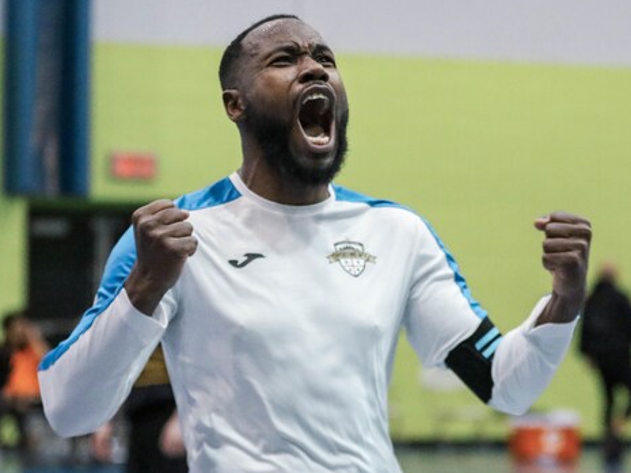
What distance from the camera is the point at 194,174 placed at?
19.3 metres

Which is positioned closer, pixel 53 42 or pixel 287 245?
pixel 287 245

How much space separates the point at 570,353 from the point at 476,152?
9.55ft

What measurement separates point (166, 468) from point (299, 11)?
1354 centimetres

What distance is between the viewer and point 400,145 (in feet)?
65.9

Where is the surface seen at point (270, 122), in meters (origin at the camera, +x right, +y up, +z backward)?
(-0.11, 0.28, -3.93)

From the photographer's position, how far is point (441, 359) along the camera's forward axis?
4052mm

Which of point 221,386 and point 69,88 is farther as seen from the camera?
point 69,88

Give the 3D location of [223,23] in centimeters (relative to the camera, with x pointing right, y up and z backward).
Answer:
(-114, 264, -1959)

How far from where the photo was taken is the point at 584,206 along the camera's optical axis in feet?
68.0

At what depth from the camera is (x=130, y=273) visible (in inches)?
143

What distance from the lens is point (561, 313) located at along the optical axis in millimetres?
3781

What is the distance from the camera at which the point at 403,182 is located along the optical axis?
20082 millimetres

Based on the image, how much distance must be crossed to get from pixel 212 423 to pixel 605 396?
14192 millimetres

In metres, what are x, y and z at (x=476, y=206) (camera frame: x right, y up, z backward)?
(2.06, 0.38, -20.19)

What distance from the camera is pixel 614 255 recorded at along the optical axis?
68.4 ft

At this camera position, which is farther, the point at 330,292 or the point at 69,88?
the point at 69,88

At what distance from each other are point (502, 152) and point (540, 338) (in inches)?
661

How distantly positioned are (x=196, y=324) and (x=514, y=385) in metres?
0.80

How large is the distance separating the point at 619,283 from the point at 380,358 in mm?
17165

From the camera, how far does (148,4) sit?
19288 mm
